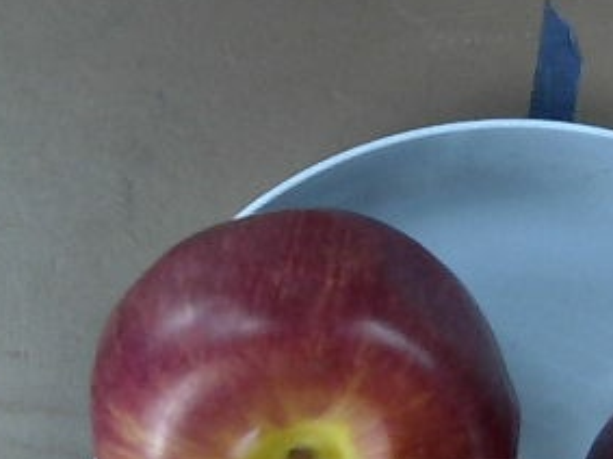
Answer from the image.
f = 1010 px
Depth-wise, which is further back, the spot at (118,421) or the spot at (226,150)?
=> the spot at (226,150)
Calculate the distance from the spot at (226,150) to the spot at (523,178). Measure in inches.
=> 2.6 inches
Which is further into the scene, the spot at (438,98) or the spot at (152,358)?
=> the spot at (438,98)
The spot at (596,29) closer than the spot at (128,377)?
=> no
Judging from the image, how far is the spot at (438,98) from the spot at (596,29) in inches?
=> 1.5 inches
